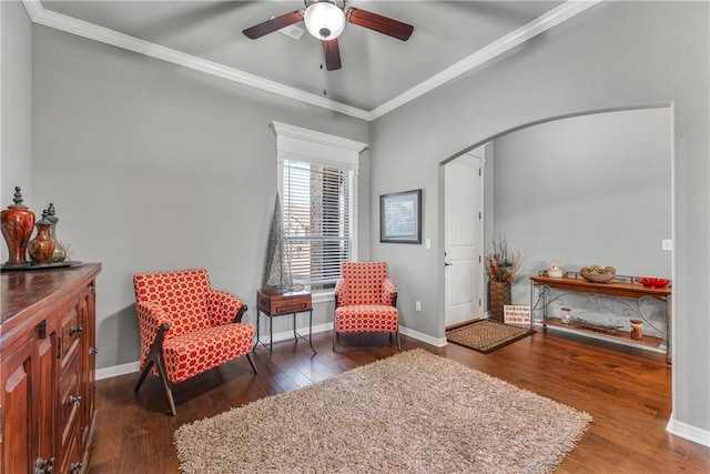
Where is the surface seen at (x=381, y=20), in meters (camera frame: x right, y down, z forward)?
(0.18, -1.48, 2.07)

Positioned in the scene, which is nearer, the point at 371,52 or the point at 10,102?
the point at 10,102

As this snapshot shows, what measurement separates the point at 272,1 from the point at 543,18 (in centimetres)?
223

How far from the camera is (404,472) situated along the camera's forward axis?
1.63 m

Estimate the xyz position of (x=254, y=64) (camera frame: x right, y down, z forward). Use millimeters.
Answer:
(-1072, -1835, 3229)

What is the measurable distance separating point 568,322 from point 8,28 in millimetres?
5939

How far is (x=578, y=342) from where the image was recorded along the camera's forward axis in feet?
11.9

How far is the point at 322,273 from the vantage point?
412cm

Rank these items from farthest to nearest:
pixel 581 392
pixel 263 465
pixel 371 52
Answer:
pixel 371 52 > pixel 581 392 > pixel 263 465

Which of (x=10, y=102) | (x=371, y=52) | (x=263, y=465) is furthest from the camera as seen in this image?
(x=371, y=52)

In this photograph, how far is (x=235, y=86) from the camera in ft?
11.1

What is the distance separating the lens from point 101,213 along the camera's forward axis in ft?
8.92

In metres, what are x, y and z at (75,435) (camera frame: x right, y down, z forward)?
(-1.30, 0.93, 1.41)

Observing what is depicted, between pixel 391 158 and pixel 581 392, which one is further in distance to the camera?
pixel 391 158

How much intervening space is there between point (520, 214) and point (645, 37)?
9.13ft

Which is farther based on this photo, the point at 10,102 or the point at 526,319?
the point at 526,319

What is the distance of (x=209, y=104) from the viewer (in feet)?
10.6

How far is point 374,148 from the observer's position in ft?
14.8

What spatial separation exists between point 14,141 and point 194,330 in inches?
74.6

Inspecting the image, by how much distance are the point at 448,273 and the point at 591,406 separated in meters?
2.24

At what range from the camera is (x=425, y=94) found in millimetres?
3699

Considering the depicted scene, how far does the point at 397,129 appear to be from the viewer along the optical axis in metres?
4.12

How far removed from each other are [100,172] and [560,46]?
13.6 ft
